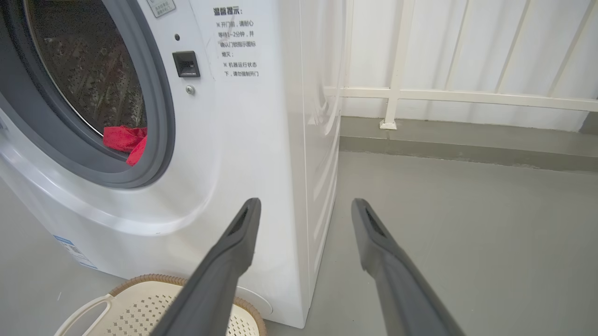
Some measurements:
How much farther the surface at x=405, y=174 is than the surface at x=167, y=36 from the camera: 0.602 metres.
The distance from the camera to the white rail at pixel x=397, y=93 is 0.852 metres.
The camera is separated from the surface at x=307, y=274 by 0.352 metres.
